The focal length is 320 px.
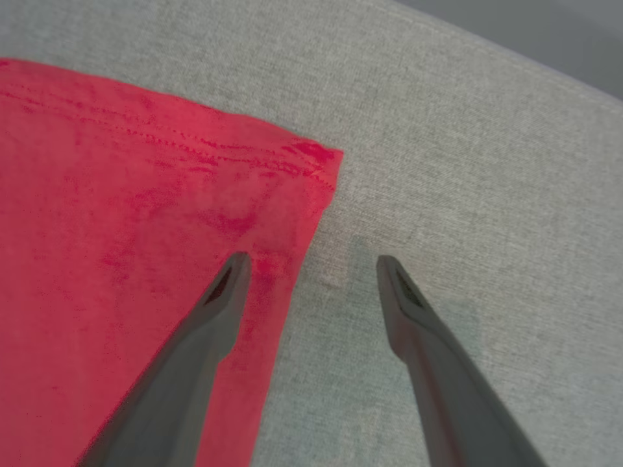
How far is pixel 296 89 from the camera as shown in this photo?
129mm

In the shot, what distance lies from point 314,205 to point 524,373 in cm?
12.5

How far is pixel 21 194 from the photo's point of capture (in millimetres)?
113

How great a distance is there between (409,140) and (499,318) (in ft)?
0.292

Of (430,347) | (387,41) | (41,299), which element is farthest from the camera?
(387,41)

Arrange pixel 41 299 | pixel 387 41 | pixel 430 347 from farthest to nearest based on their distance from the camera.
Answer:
pixel 387 41, pixel 41 299, pixel 430 347

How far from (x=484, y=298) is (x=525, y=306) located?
22mm

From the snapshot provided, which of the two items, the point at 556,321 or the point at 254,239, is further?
the point at 556,321

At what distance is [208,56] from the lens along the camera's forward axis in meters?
0.123

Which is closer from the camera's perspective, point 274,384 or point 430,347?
point 430,347

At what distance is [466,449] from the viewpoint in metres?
0.053

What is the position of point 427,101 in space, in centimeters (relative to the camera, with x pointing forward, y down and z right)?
(13.8, -5.7, 5.0)

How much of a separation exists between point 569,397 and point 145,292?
7.88 inches

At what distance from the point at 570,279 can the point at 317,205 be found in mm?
124

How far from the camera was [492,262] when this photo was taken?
0.143m

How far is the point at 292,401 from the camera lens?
0.133 m

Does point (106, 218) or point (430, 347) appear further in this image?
point (106, 218)

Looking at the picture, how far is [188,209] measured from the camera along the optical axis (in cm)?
12.4

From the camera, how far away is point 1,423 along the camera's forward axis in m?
0.113

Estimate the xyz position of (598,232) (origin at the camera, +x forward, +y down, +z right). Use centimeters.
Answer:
(15.2, 0.0, 13.6)

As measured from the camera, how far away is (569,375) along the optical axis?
15.2 centimetres

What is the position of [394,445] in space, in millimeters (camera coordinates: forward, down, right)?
(142, 95, 37)

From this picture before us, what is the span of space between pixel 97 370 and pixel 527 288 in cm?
18.6
